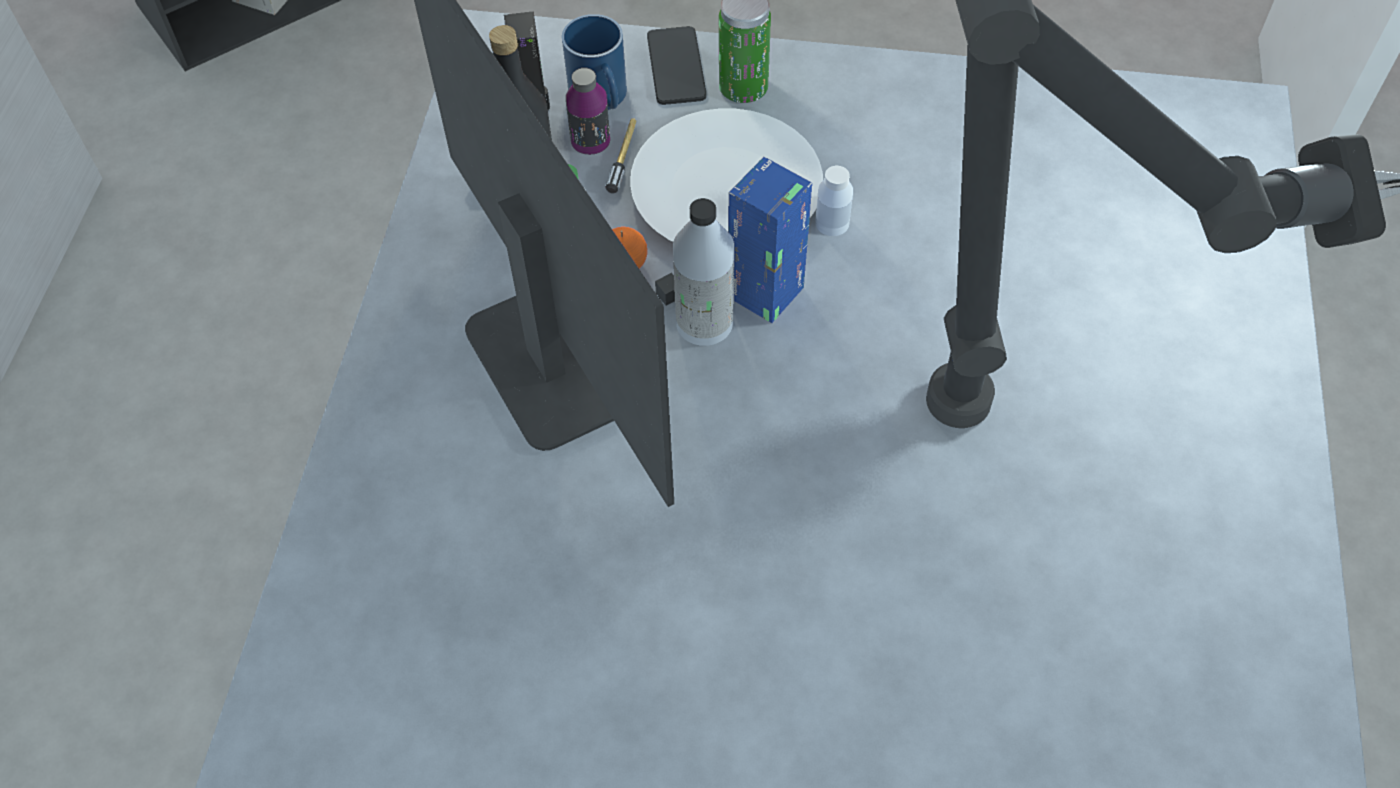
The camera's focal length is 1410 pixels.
- The jar @ (744, 49) closer than point (1319, 132)? (yes/no)
- Yes
- The monitor @ (549, 267) closer than the bottle @ (587, 113)? (yes/no)
- Yes
- Point (731, 270) closer than point (590, 38)? (yes/no)
- Yes
- Point (636, 195) closer than point (1344, 242)? (yes/no)
- No
- I'd like the distance from the camera to point (442, 197). A rough figure will do. Say it as you would aloud.
- One hundred eighty-five centimetres
- Give the depth of point (410, 194) relative to the camera. A rough figure will do. Say it as you would aloud.
- One hundred eighty-six centimetres
- Not the pixel distance, the real one: how far is the monitor @ (549, 267) from the jar @ (744, 49)? A rough figure will do. Say it as you would aloud.
- Fifty-one centimetres
- The bottle @ (587, 113) from point (731, 270), distance? A rough figure will do. Say it as you would aloud.
- Thirty-five centimetres
